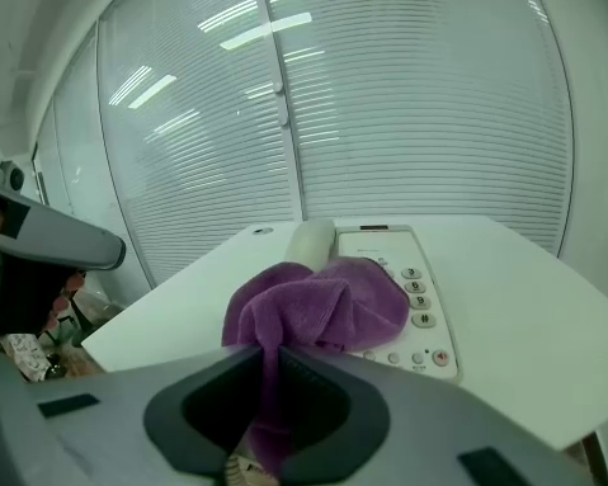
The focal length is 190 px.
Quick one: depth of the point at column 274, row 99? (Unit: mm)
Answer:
About 531 millimeters.
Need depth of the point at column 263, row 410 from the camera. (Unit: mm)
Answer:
I'd estimate 92 millimeters.
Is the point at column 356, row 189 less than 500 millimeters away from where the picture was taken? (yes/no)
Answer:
no
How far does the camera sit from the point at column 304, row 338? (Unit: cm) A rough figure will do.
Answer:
I'd say 11 centimeters.
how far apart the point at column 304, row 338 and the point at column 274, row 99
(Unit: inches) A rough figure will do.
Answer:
~27 inches
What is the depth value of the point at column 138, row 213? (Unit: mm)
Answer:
Close to 840 millimeters.
